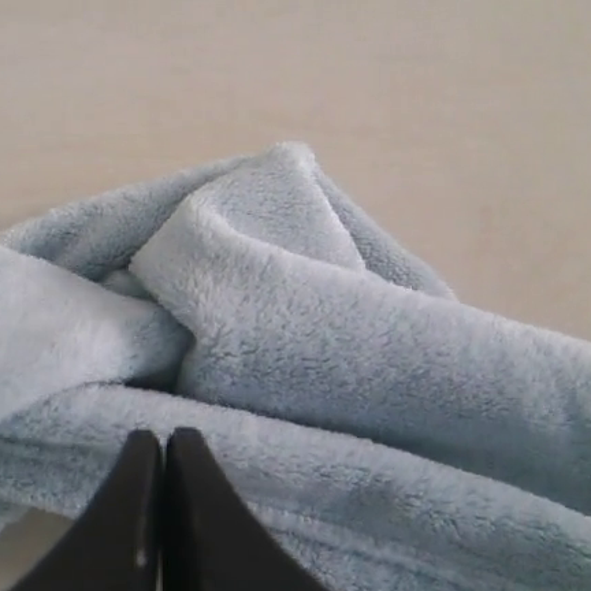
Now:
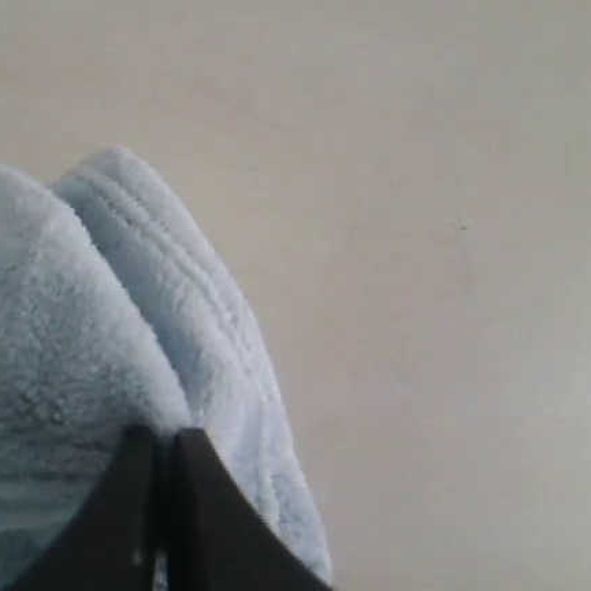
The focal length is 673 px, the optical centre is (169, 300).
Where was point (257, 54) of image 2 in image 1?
[320, 67]
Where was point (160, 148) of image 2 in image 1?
hidden
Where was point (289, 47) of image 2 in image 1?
[352, 47]
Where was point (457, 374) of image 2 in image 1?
out of view
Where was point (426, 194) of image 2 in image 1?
[555, 148]
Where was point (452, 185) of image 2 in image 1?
[584, 127]
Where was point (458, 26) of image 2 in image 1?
out of view
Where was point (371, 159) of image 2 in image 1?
[478, 131]
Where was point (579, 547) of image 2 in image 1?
out of view
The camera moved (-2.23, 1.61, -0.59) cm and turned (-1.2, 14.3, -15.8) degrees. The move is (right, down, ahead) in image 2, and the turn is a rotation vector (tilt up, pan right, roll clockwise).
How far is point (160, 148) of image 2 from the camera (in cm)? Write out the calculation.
In image 1: hidden, so can't triangulate
Estimated depth ~ 27.8 cm
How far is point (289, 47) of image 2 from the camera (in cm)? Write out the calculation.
In image 1: (352, 47)
Lens distortion: small
Corrected for the turn = (352, 47) rotated by (1.2, -14.3, 15.8) degrees = (243, 78)
Shift in x = 243 - 289 = -46 px
Pixels from centre = 243 - 169 = 74 px
Depth = (focal length * move right - pixels from centre * move ahead) / shift = (673 * (-2.23) - 74 * (-0.59)) / (-46) = (-1500.79 - (-43.66)) / (-46) = -1457.13 / (-46) = 31.7 cm
